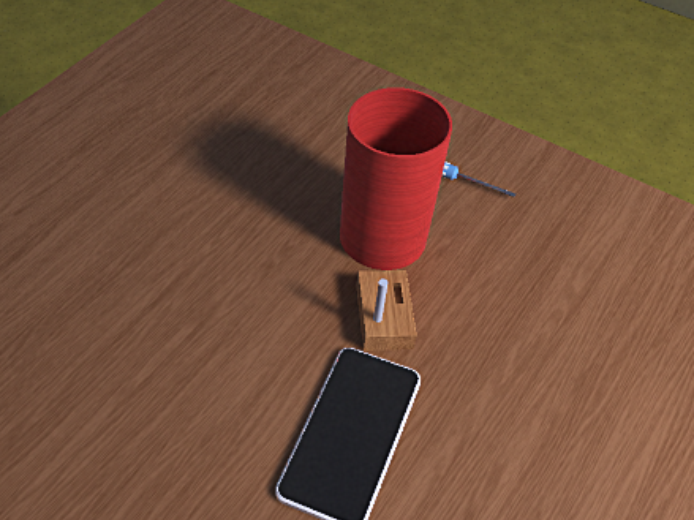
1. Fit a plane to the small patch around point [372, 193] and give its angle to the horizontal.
89 degrees.
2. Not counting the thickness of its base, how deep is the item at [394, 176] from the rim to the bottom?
14 centimetres.
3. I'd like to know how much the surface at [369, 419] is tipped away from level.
0 degrees.
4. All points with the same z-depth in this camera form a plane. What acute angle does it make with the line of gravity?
50 degrees.
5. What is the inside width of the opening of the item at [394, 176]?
8 centimetres.
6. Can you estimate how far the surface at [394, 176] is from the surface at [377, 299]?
10 centimetres.
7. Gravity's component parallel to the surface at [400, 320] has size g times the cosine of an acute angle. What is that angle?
90 degrees.
